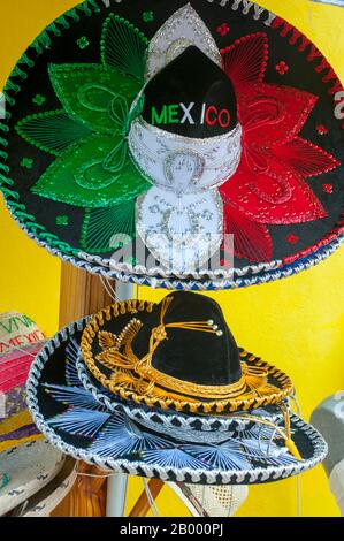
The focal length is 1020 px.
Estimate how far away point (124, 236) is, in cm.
175.6
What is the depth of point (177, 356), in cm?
185.1
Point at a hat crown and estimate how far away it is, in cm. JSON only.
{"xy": [191, 343], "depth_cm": 185.5}
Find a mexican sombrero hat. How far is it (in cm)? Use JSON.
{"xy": [166, 432], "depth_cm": 182.6}
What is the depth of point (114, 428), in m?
1.844
